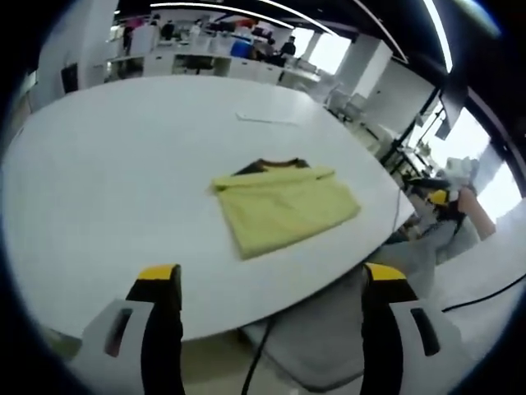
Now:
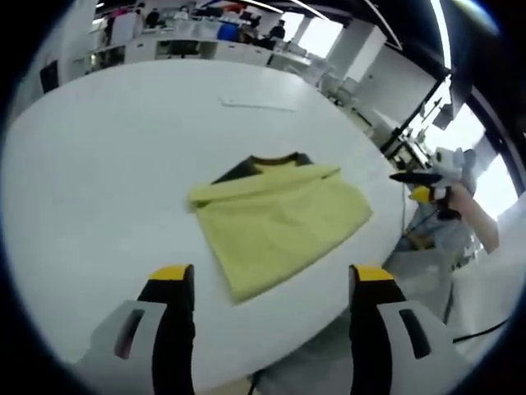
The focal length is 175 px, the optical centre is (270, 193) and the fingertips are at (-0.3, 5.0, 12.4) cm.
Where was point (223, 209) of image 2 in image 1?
[237, 193]
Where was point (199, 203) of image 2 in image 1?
[220, 188]
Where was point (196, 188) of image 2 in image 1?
[218, 178]
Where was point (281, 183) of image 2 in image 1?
[283, 180]
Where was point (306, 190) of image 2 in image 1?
[304, 186]
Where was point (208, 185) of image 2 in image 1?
[228, 176]
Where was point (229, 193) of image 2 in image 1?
[243, 183]
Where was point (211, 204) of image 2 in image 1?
[229, 189]
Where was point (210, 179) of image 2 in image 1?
[229, 173]
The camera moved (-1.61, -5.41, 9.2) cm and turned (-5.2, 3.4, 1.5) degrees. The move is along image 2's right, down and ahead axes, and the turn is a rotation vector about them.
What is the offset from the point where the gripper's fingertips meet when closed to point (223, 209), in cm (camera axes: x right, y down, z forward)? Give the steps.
In image 1: (237, 193)
Lens distortion: small
With the camera's turn undone = (237, 193) rotated by (5.2, -3.4, -1.5) degrees = (226, 178)
Disparity in y = 178 − 209 = -31 px
Pixels from centre = 178 − 193 = -15 px
Depth = (focal length × move down − pixels from centre × move ahead) / disparity = (175 × (-5.41) − (-15) × 9.2) / (-31) = (-946.75 − (-138)) / (-31) = -808.75 / (-31) = 26.1 cm
Right of the camera ≈ -7.2 cm
Down from the camera ≈ 2.4 cm
From the fingertips = (right, down, depth) − fingertips = (-7.2, 2.4, 26.1) − (-0.3, 5.0, 12.4) = (-6.9, -2.6, 13.7) cm
Is that point where the fingertips would close? no
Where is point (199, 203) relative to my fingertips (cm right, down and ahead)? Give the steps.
In image 1: (220, 188)
Lens distortion: small
With the camera's turn undone = (220, 188) rotated by (5.2, -3.4, -1.5) degrees = (208, 173)
Disparity in y = 173 − 203 = -30 px
Pixels from centre = 173 − 193 = -20 px
Depth = (focal length × move down − pixels from centre × move ahead) / disparity = (175 × (-5.41) − (-20) × 9.2) / (-30) = (-946.75 − (-184)) / (-30) = -762.75 / (-30) = 25.4 cm
Right of the camera ≈ -10.9 cm
Down from the camera ≈ 1.6 cm
From the fingertips = (right, down, depth) − fingertips = (-10.9, 1.6, 25.4) − (-0.3, 5.0, 12.4) = (-10.6, -3.4, 13.0) cm
Is that point where the fingertips would close? no
